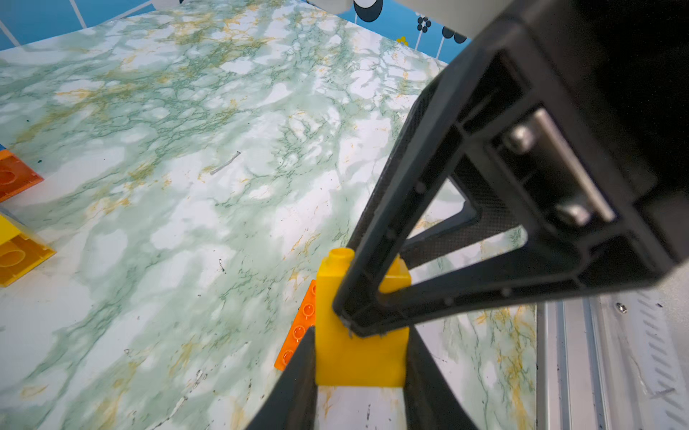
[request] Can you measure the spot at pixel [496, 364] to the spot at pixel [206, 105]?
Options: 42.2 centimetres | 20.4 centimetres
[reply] 42.2 centimetres
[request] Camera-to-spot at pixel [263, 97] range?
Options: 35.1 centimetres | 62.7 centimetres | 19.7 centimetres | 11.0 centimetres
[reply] 35.1 centimetres
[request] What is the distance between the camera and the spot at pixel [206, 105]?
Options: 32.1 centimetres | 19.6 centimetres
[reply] 32.1 centimetres
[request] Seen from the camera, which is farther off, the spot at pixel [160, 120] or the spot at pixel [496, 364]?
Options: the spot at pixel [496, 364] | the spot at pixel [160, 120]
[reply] the spot at pixel [160, 120]
